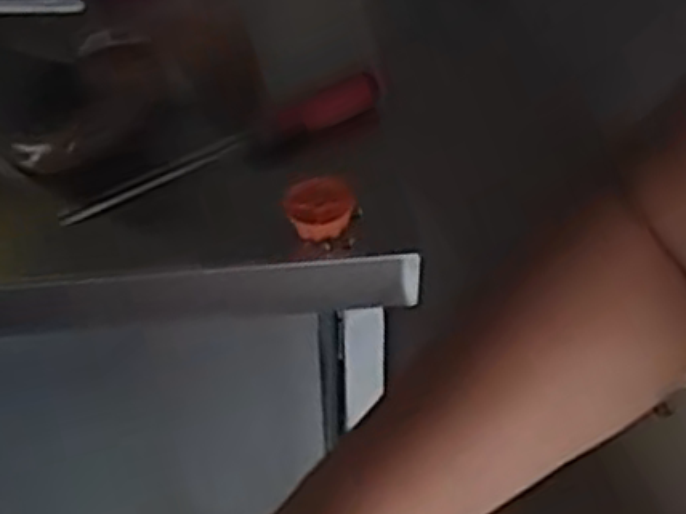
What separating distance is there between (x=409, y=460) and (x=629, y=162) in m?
0.147

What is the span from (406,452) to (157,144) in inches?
18.23

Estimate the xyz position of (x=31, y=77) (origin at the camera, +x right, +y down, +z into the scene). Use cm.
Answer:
(-22.1, -12.7, 69.8)

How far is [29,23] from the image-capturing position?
2.201ft

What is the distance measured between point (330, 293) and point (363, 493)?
0.307m

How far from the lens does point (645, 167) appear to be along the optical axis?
0.387m

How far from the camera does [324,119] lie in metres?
0.705

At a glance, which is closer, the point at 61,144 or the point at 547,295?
the point at 547,295

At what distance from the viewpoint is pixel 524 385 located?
37.3cm

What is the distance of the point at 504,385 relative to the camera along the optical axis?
37.1 centimetres

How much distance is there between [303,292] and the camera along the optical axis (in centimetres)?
64.0

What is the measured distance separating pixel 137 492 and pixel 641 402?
2.321 feet

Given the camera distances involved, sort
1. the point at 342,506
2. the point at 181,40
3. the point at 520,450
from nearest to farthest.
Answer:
the point at 342,506, the point at 520,450, the point at 181,40

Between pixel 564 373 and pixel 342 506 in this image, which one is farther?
pixel 564 373

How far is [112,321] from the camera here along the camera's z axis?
703 mm

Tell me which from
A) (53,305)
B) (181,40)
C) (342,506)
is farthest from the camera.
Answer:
(181,40)

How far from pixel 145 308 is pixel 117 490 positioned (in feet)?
1.161

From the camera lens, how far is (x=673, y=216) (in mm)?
384

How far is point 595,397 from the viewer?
391mm

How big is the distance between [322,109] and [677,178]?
1.194 ft

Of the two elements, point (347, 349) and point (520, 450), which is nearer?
point (520, 450)

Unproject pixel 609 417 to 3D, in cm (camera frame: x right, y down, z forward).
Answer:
(10.3, 6.1, 40.2)

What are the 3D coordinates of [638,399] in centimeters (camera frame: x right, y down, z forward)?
(11.4, 5.4, 40.2)
